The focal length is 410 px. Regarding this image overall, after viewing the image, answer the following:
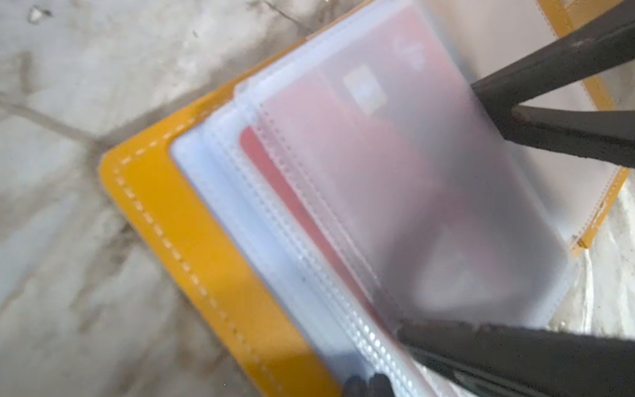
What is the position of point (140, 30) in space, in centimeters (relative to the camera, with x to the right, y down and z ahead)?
(-4.0, -3.6, 9.9)

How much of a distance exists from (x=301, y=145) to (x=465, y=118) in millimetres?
50

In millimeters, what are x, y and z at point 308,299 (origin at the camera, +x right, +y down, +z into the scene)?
(-1, 21, 94)

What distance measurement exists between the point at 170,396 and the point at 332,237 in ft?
0.14

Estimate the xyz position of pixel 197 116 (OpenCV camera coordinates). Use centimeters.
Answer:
(-2.6, -1.7, 9.5)

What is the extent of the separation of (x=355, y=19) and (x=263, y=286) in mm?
65

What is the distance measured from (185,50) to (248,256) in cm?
4.9

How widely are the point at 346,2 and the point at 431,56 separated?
30mm

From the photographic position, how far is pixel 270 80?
0.09 metres

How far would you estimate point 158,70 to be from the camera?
0.326 ft

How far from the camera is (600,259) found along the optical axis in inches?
5.61

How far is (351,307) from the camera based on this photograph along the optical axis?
9.5cm

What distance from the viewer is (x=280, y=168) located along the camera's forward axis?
9.2 centimetres

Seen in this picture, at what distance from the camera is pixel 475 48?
126 mm

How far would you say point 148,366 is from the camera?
0.09 meters

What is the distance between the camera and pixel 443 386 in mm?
100

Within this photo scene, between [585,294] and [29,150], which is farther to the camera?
[585,294]

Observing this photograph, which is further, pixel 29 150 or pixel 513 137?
pixel 513 137

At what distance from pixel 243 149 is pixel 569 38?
82 mm

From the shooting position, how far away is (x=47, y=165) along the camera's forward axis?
0.294 feet

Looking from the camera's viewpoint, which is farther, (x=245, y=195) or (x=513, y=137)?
(x=513, y=137)
